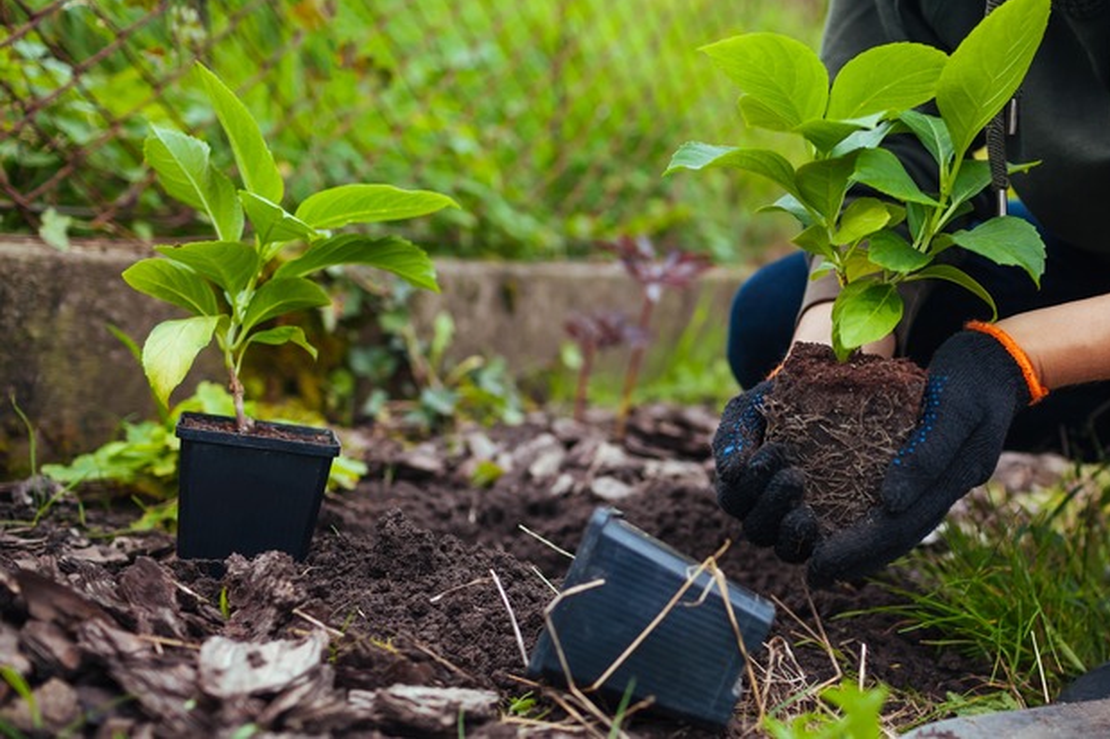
Input: which of the black plastic pot at pixel [626, 614] and the hydrangea plant in black pot at pixel [248, 312] does the camera see from farther away
Output: The hydrangea plant in black pot.
Input: Distance, the hydrangea plant in black pot at pixel [248, 312] to the soil clump at pixel [843, 426]?
Output: 356 mm.
Input: depth from camera for the spot at pixel [40, 442]
Output: 1256 mm.
Input: Please compare the spot at pixel [610, 583] and the spot at pixel [827, 612] and say which is nearer to the camera.
Output: The spot at pixel [610, 583].
Input: The black plastic pot at pixel [626, 614] and the black gardening glove at pixel [936, 452]: distance?
Output: 196 mm.
